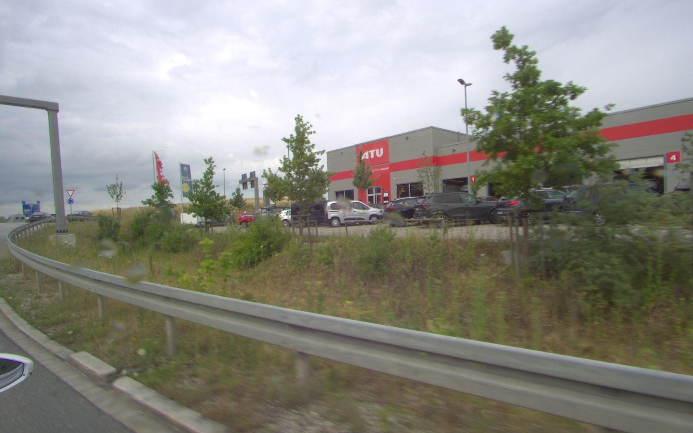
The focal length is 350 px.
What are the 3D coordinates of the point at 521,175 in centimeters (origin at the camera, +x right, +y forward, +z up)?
(379, 771, 100)

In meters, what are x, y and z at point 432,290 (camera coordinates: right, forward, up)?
(2.24, 9.28, -1.70)

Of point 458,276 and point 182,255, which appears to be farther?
point 182,255

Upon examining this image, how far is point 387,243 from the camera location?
11.7 metres

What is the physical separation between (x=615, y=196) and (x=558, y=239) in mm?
1482

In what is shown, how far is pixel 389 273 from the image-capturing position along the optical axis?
450 inches

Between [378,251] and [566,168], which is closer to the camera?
[566,168]

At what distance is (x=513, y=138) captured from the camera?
8.01m

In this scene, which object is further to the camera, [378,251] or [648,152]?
[648,152]

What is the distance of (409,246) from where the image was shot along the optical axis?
11.3m

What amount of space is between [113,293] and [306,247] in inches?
409

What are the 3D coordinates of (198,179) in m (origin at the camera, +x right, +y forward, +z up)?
(-9.89, 23.56, 2.79)

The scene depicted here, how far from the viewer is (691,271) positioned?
6.91 meters

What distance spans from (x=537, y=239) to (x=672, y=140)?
24.5 m

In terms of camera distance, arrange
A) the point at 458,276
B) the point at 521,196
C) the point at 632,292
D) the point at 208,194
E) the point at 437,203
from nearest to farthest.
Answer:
the point at 632,292 < the point at 521,196 < the point at 458,276 < the point at 437,203 < the point at 208,194

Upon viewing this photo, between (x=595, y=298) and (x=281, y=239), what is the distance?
12.9m

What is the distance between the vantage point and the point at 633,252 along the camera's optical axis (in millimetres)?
8001

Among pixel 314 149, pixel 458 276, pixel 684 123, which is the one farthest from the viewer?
pixel 684 123

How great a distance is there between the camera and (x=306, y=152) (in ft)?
49.3

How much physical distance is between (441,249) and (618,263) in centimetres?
418

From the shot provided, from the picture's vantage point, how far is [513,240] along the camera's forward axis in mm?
9145

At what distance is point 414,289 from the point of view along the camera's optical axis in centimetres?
1041

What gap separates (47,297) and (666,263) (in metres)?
12.3
